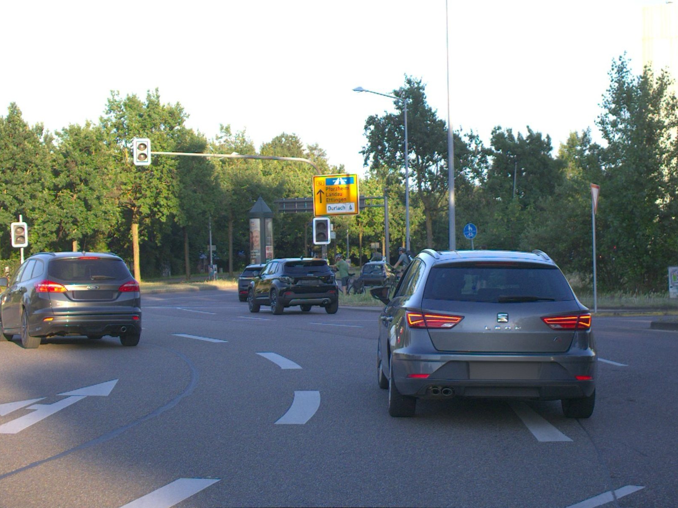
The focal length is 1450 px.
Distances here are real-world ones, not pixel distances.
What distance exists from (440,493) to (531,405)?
2.75 metres

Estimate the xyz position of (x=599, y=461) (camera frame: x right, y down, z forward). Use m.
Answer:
(1.78, 1.41, 9.94)

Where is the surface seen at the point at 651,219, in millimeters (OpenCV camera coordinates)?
(9911, -1080, 46171)

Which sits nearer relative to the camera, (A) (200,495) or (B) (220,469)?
(A) (200,495)

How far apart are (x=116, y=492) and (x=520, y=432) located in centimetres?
399

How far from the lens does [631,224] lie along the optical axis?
46425 millimetres

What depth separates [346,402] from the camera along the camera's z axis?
1372 centimetres

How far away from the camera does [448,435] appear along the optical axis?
37.2 ft

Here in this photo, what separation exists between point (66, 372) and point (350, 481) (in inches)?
341

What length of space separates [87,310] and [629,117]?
30.7 meters

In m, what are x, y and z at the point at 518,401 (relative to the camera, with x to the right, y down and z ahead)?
(1.36, 1.11, 11.07)

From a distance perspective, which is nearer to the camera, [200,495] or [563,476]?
[200,495]

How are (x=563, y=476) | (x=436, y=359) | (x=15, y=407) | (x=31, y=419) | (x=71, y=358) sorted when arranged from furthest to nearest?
(x=71, y=358), (x=15, y=407), (x=31, y=419), (x=436, y=359), (x=563, y=476)

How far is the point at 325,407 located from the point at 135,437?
2.60 m

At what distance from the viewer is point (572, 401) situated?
1105 cm

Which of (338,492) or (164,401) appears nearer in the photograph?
(338,492)

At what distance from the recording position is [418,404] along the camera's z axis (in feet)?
38.0

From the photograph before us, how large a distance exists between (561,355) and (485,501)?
2.92 m

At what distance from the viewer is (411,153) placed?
77051 millimetres

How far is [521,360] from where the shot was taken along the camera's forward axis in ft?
36.1

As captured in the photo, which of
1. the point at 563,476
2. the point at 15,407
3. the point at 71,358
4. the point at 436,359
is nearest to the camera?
the point at 563,476

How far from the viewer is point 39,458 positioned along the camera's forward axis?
10001 millimetres

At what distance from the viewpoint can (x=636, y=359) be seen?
19.0 metres
